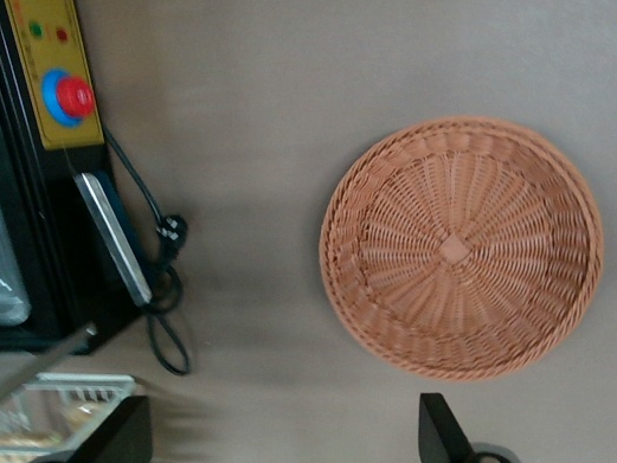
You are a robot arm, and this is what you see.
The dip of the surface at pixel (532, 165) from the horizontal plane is 57 degrees.
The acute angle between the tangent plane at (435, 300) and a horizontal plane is 1 degree.
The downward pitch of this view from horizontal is 70 degrees.
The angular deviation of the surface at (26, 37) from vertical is 1 degree.
